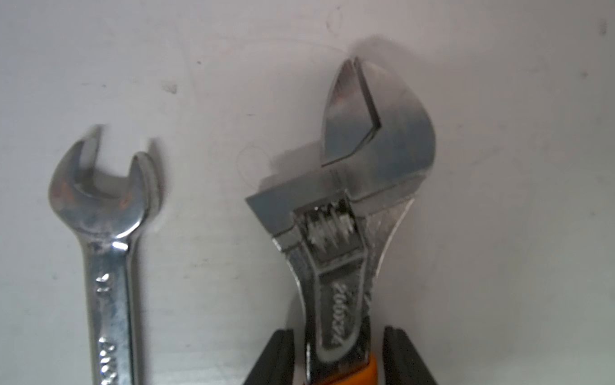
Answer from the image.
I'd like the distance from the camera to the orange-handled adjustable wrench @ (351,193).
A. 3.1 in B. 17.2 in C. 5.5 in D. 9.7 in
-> A.
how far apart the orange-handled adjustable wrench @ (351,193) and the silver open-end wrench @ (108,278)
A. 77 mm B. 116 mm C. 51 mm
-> A.
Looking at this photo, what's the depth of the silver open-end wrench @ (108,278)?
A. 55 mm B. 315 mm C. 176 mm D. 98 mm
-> D.
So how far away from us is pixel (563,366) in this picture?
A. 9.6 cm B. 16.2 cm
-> A.
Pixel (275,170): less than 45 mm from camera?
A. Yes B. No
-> B.
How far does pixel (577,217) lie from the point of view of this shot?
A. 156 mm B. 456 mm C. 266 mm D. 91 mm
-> D.
